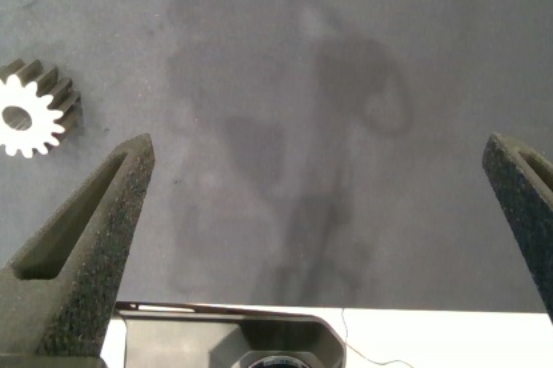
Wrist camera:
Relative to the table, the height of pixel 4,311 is 211mm.
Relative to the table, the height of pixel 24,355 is 219mm.
